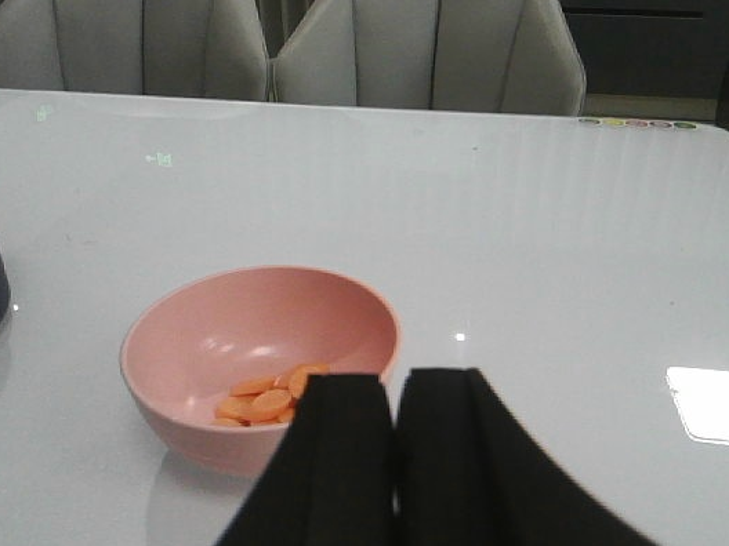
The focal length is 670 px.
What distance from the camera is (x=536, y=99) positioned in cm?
95.4

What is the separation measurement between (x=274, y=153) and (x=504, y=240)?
28.3cm

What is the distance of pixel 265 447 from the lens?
291 millimetres

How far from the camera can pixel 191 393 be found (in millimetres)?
366

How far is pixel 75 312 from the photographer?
451 mm

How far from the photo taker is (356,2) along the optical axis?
102.3cm

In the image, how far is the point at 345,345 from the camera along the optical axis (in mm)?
388

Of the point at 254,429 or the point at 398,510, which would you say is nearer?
the point at 398,510

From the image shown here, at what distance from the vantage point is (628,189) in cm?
61.7

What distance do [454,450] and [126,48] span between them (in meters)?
1.153

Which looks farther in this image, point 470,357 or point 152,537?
point 470,357

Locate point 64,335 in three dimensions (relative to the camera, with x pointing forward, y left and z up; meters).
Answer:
(0.428, 0.185, -0.038)

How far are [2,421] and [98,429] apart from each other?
2.07 inches

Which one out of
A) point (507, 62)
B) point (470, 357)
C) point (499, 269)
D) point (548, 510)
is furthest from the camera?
point (507, 62)

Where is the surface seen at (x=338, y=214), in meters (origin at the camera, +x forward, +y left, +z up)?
(0.577, 0.022, 0.050)

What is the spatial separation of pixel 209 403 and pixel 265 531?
30.2 centimetres

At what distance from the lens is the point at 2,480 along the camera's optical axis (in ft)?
1.088

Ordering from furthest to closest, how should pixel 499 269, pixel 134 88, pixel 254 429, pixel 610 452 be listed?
pixel 134 88 > pixel 499 269 > pixel 610 452 > pixel 254 429

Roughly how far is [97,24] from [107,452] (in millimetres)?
935

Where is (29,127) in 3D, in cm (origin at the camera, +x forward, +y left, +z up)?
(77.3, 37.6, 16.5)

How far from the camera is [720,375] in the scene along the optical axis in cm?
38.9

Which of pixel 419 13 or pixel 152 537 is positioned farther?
pixel 419 13

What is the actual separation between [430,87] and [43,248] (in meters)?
0.694
